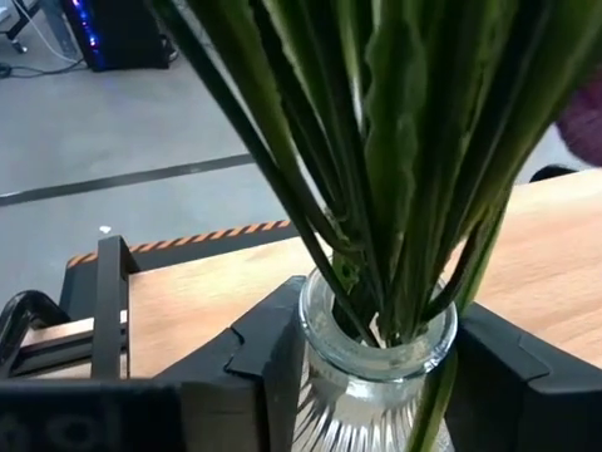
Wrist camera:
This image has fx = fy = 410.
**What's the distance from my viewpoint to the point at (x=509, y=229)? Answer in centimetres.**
25.2

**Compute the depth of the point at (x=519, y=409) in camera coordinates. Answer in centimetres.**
6.0

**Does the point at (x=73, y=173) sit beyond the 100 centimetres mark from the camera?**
Yes

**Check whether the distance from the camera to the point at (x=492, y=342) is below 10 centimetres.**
Yes

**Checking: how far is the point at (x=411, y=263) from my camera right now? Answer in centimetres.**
6.8

